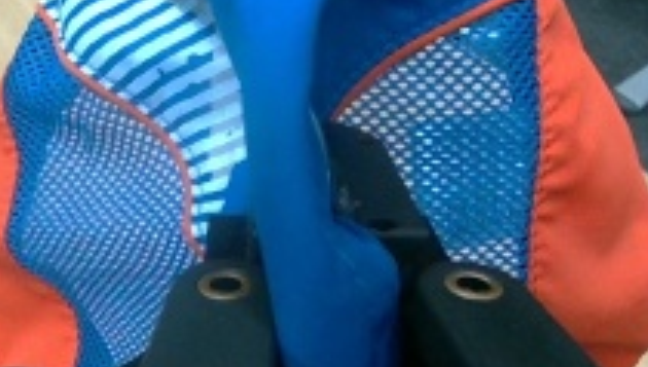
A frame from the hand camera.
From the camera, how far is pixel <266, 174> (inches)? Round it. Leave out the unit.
3
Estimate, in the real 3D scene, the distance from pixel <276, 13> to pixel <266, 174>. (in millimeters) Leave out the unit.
19
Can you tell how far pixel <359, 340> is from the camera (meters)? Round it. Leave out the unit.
0.07
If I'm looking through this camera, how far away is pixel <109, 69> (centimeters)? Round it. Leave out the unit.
12
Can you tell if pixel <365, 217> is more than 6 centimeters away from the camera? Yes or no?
yes
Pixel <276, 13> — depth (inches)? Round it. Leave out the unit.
3
